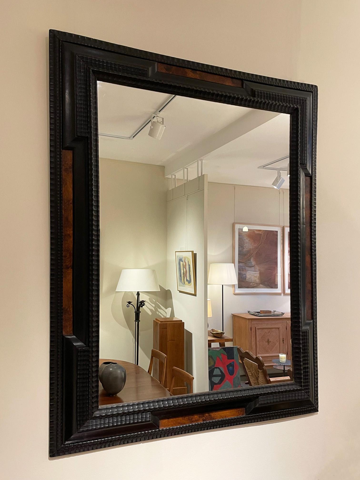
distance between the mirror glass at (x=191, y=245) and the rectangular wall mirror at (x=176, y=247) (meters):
0.05
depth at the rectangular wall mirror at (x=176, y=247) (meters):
1.80
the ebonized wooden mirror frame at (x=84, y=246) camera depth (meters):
1.67
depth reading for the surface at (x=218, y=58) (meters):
1.90
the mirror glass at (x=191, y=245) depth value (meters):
1.82
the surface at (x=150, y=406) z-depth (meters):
1.73
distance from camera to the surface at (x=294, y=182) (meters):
1.99
